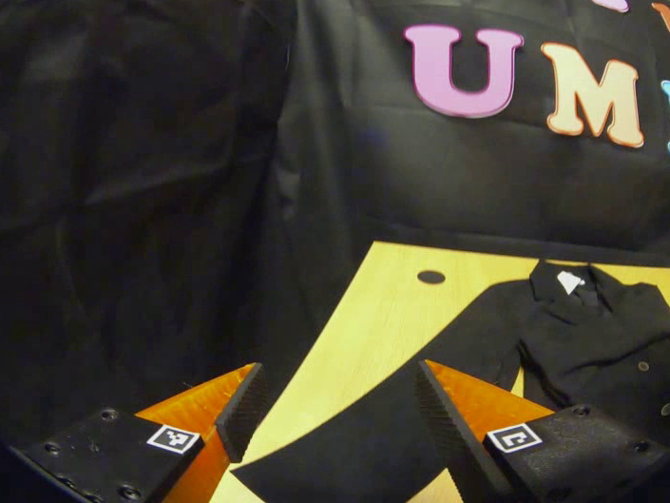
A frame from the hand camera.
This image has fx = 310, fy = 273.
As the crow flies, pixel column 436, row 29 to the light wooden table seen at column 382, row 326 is 78.4 cm.
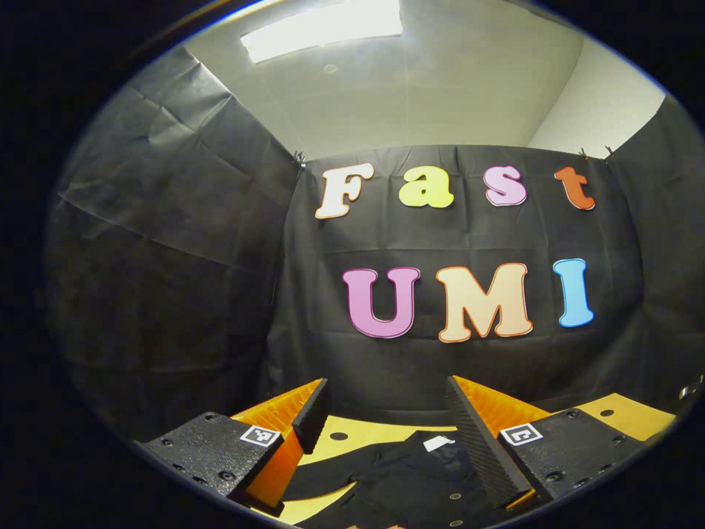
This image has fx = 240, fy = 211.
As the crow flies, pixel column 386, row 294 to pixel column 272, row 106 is 226.3 cm.
